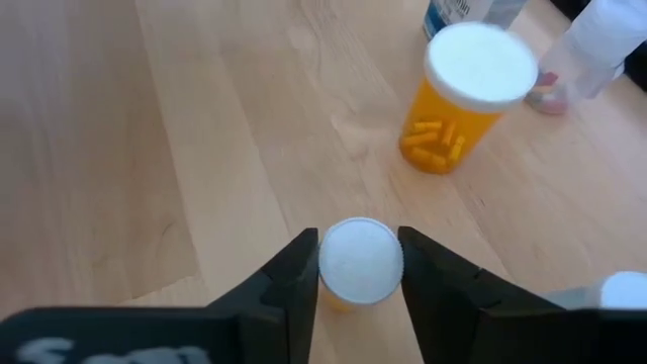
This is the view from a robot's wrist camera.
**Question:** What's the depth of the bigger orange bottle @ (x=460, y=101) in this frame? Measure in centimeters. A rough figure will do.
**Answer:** Roughly 13 cm from the viewpoint.

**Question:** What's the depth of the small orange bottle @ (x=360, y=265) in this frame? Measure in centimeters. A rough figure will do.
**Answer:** Roughly 9 cm from the viewpoint.

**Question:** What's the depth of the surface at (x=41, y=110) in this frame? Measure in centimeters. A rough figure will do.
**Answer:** Roughly 19 cm from the viewpoint.

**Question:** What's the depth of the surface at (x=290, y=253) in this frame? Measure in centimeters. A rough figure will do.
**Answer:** Roughly 8 cm from the viewpoint.

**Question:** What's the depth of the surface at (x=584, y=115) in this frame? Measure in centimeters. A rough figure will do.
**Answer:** Roughly 21 cm from the viewpoint.

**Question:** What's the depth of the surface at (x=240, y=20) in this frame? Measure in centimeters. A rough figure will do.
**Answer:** Roughly 23 cm from the viewpoint.

